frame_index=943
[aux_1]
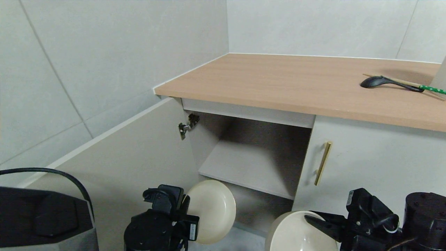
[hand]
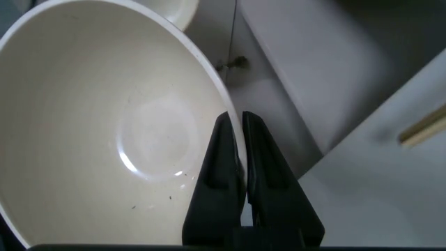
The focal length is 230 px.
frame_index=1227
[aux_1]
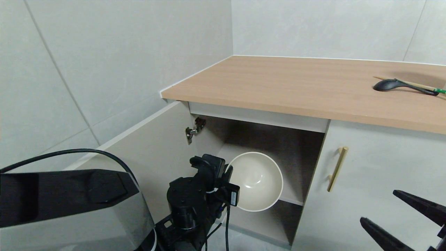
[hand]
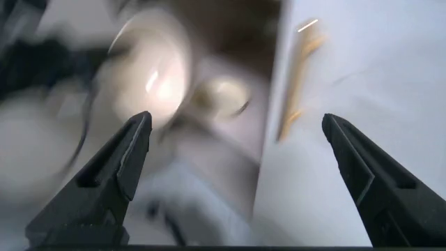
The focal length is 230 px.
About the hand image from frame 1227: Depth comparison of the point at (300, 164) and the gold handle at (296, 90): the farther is the point at (300, 164).
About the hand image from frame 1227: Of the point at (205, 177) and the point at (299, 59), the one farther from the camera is the point at (205, 177).
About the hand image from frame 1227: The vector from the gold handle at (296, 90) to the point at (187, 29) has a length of 455 millimeters.
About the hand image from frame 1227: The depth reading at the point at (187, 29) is 606 millimeters.
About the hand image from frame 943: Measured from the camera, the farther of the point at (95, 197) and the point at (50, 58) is the point at (95, 197).
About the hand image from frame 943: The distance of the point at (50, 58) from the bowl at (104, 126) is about 53 millimeters.
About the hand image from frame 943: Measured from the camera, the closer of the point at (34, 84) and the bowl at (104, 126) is the point at (34, 84).
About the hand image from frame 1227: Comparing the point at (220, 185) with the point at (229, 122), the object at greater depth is the point at (220, 185).
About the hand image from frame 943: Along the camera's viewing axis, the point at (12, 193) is 132 millimeters out.
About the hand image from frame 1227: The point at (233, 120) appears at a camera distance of 547 millimeters.
